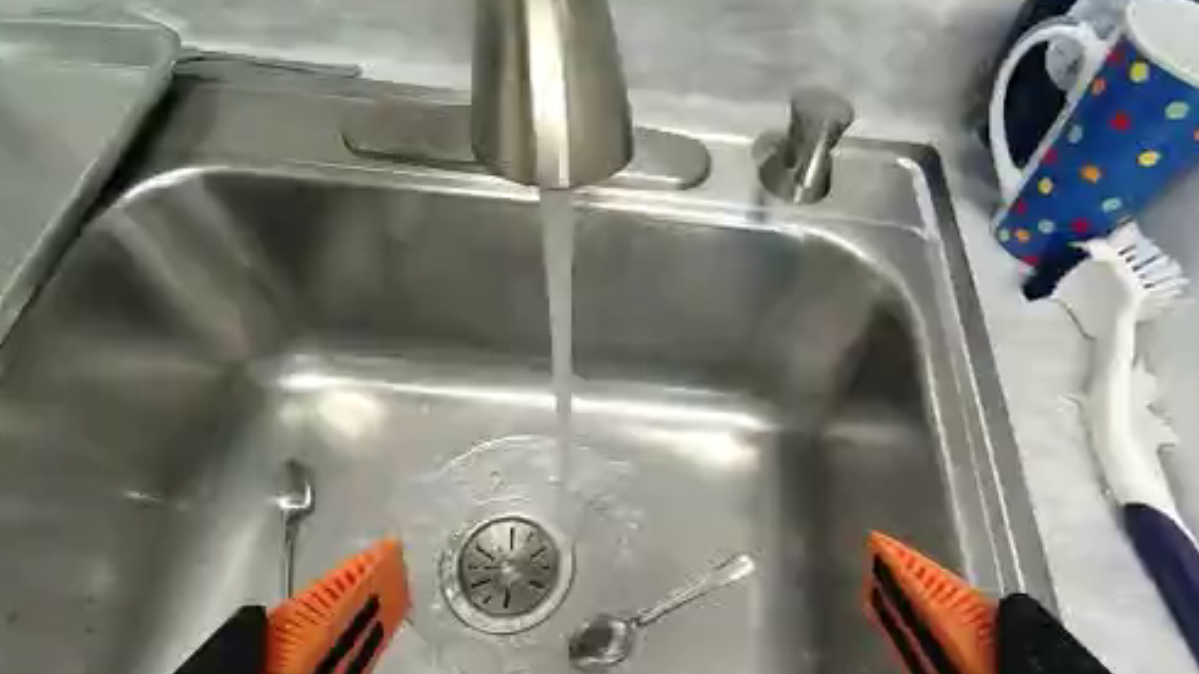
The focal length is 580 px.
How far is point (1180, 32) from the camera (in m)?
0.301
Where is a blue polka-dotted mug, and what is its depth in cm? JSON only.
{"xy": [1163, 89], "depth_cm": 29.4}
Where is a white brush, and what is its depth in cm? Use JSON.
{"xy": [1126, 282], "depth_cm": 34.9}
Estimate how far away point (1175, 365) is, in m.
0.348
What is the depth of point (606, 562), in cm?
50.9
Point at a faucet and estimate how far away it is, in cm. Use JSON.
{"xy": [550, 101], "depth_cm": 17.1}
